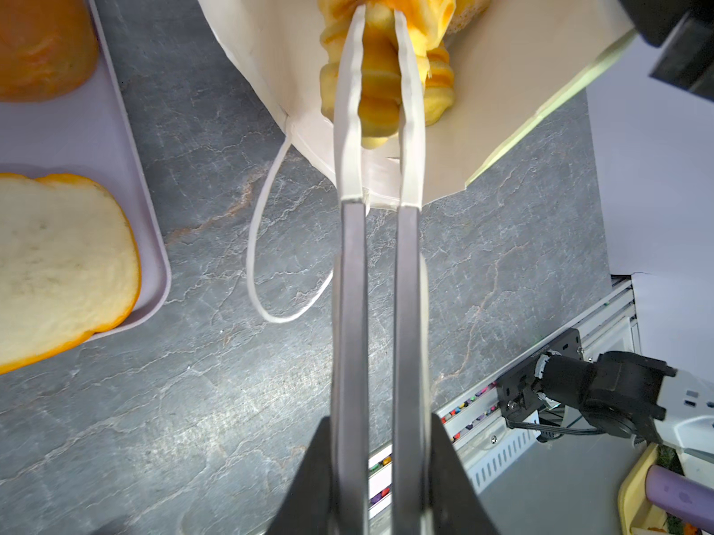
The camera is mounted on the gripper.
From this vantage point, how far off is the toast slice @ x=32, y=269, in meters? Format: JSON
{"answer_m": 0.194}

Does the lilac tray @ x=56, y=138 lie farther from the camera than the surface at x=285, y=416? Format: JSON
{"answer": false}

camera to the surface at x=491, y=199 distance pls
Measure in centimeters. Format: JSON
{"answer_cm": 39.9}

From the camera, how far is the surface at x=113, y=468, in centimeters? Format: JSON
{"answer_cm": 23.0}

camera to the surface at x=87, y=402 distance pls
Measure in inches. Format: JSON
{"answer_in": 8.8}

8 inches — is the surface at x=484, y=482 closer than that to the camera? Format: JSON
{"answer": false}

